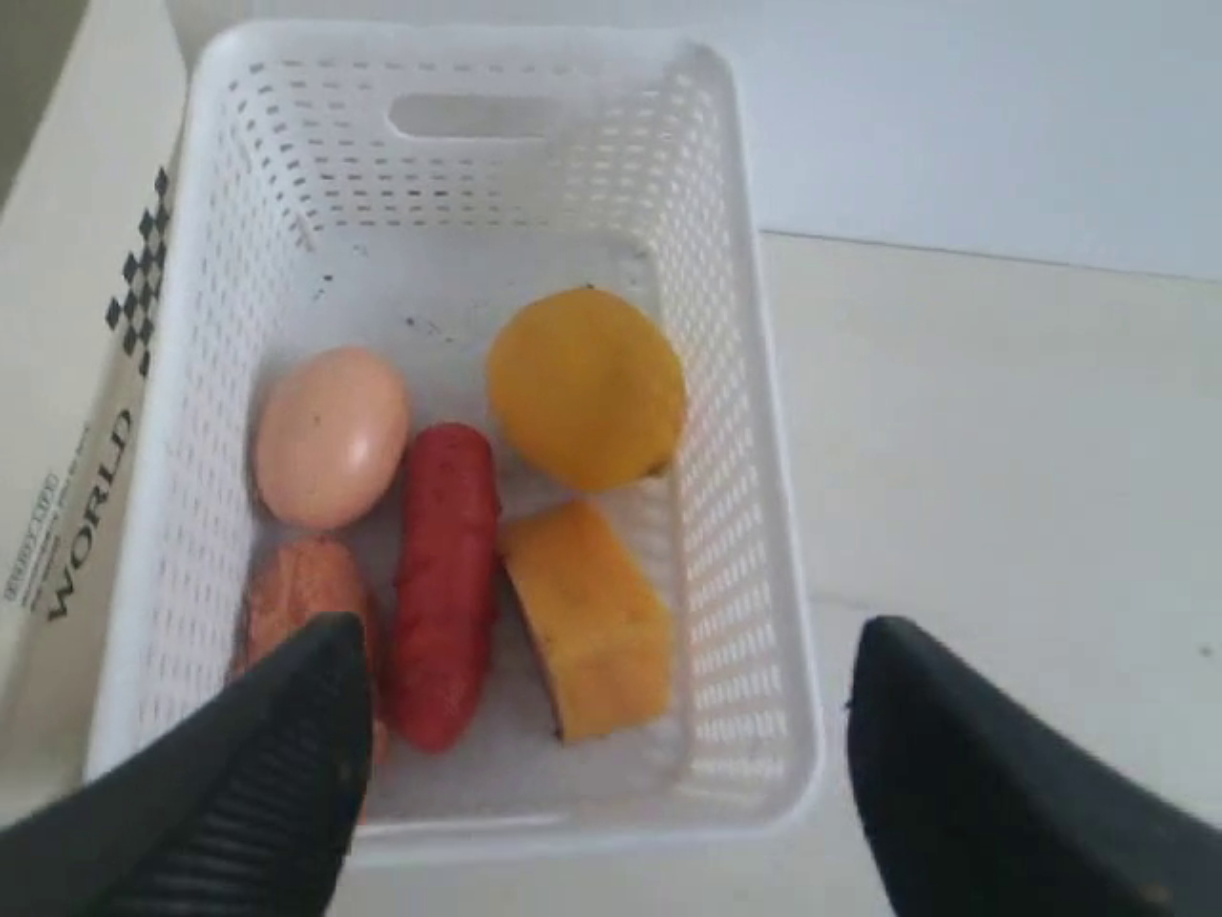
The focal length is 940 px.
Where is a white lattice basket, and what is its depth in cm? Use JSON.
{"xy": [392, 182], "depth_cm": 31.2}
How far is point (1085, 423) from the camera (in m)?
0.338
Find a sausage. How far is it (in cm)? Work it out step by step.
Position in the image: (451, 507)
Endpoints: (430, 751), (461, 424)
Apparent size = √((461 − 430)² + (751 − 424)²) = 328 px
Physical size ≈ 9.2 cm
Depth = focal length × physical size / apparent size = 940 × 9.2 / 328 = 26.4 cm
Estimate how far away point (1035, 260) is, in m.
0.364
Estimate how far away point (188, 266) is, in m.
0.227
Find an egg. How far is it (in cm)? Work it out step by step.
Position in the image: (337, 411)
Endpoints: (300, 526), (359, 349)
Apparent size = √((359 − 300)² + (526 − 349)²) = 187 px
Physical size ≈ 5.5 cm
Depth = focal length × physical size / apparent size = 940 × 5.5 / 187 = 27.6 cm
